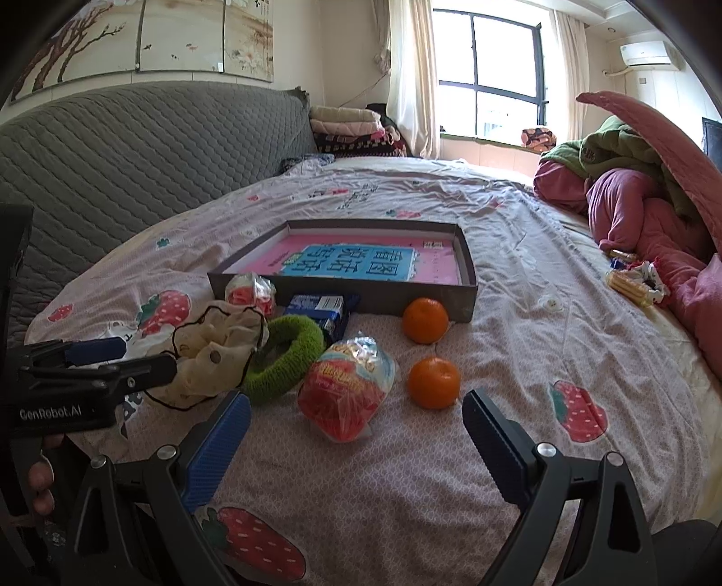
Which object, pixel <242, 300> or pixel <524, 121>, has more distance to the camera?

Pixel <524, 121>

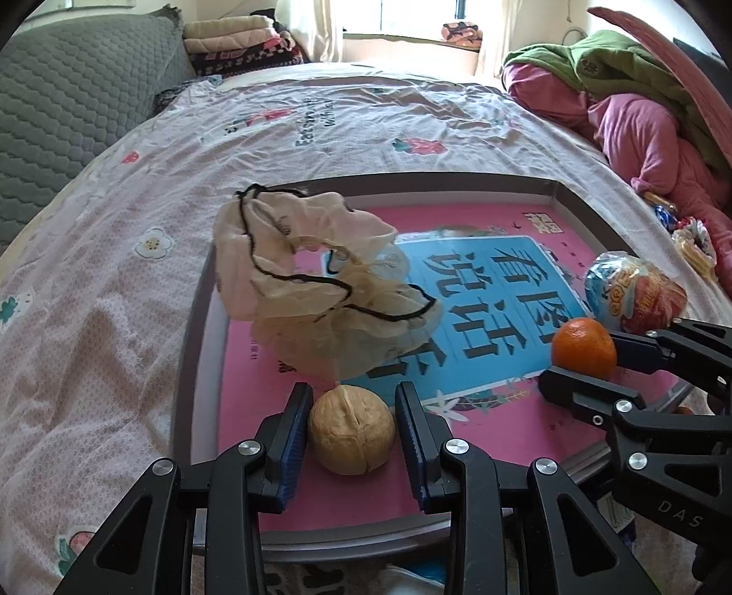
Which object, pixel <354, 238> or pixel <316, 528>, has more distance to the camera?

Pixel <354, 238>

